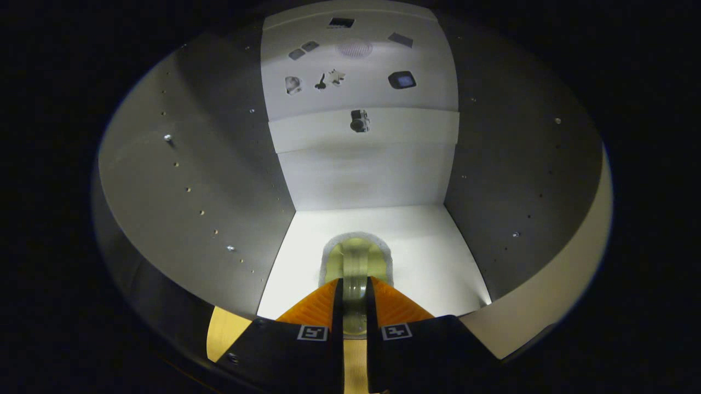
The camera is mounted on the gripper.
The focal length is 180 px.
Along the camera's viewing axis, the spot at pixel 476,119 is 20.4 cm out.
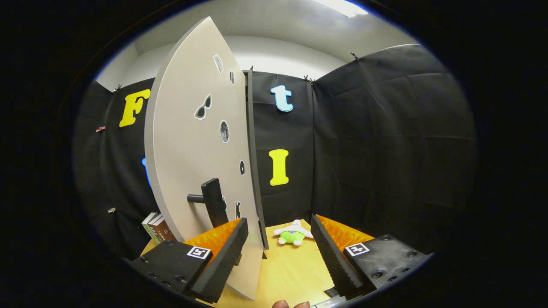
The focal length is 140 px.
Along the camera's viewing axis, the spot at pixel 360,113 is 80.5 cm out.
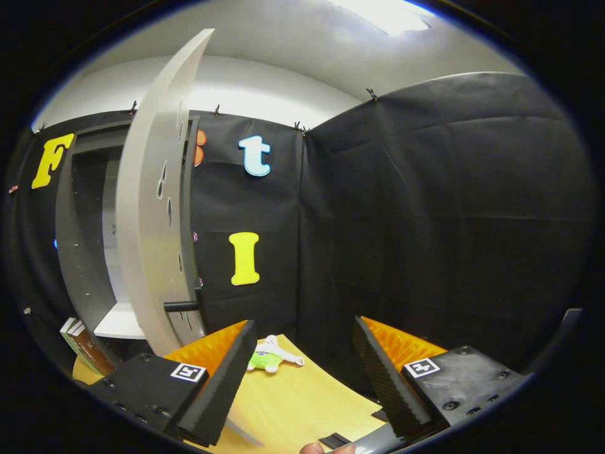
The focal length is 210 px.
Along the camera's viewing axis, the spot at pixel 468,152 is 50.5 cm out.
